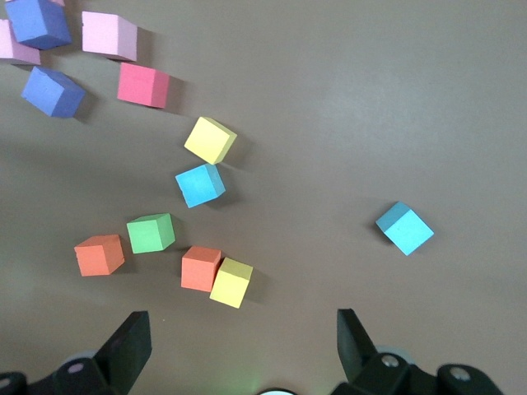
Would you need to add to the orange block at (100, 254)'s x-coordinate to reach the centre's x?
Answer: yes
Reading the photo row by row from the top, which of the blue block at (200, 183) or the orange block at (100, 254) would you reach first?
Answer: the blue block
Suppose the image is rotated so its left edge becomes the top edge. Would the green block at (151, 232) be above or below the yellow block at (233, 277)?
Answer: above
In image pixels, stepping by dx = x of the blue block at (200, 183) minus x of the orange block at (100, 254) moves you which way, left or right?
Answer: right
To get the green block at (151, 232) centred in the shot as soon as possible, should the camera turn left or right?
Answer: left
